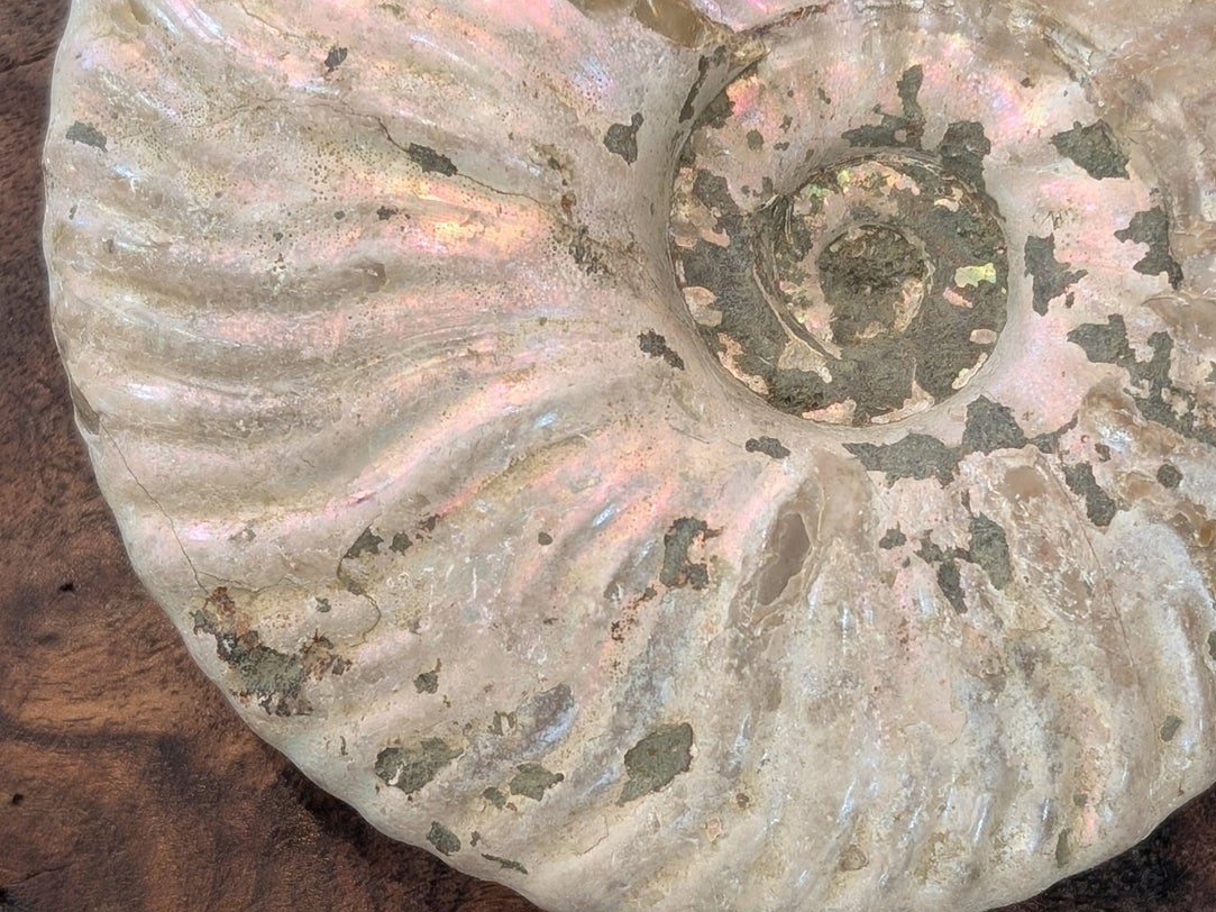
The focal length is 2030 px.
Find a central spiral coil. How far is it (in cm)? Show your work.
Location: (841, 255)
Opposite edges: (692, 131), (977, 368)
Apparent size = √((977 - 692)² + (368 - 131)²) = 371 px
Real size ≈ 2.7 cm
Depth = focal length × real size / apparent size = 2030 × 2.7 / 371 = 14.8 cm
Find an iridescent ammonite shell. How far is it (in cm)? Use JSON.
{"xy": [707, 350], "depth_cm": 14.6}
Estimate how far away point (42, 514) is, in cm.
16.6
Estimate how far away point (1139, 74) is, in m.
0.144
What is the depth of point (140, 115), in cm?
13.4
